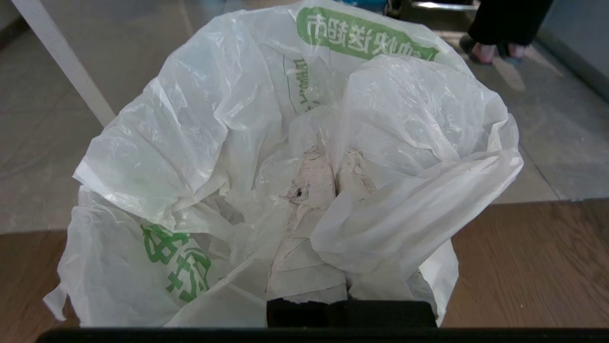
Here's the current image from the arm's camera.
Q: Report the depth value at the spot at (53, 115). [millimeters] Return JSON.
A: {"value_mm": 1304}
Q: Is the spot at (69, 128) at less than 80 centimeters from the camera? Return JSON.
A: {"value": false}
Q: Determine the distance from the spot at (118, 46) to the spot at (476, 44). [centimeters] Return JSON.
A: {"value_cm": 143.9}
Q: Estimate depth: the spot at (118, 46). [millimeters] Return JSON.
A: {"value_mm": 672}
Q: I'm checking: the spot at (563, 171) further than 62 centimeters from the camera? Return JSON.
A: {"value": true}
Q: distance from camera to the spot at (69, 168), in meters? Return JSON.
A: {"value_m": 1.084}
